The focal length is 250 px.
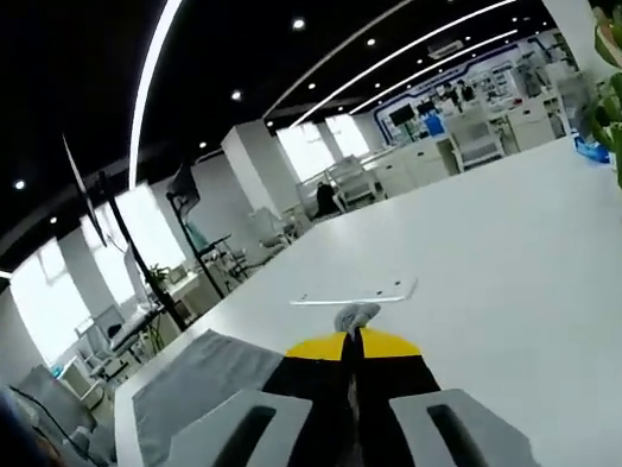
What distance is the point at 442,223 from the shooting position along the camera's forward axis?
0.496m

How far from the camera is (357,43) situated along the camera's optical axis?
3.382 m

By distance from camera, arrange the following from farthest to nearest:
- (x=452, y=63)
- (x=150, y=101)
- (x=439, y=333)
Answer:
(x=452, y=63)
(x=150, y=101)
(x=439, y=333)

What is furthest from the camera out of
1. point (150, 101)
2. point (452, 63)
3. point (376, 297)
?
point (452, 63)

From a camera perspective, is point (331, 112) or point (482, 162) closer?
point (482, 162)

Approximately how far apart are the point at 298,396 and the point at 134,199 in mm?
5388

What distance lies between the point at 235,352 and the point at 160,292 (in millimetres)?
670

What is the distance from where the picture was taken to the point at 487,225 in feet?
1.228

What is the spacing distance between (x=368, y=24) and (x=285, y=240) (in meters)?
3.549

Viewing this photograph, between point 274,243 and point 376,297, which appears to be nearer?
point 376,297

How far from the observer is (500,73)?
3421 mm

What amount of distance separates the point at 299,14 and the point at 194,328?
131.66 inches

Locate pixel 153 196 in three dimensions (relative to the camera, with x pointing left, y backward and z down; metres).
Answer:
(3.231, -4.340, -0.675)

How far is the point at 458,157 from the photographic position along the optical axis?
2093 mm

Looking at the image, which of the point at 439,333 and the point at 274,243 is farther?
the point at 274,243

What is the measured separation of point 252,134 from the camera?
457.2 centimetres

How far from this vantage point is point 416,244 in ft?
1.587

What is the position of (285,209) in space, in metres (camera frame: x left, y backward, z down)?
(0.472, -4.601, -0.433)

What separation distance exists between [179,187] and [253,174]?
8.902 ft

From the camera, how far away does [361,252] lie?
61.5 cm

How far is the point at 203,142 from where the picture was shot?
446.5cm

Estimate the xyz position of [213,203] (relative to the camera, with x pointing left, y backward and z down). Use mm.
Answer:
(2051, -4924, -585)

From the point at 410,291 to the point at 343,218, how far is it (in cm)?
77.1
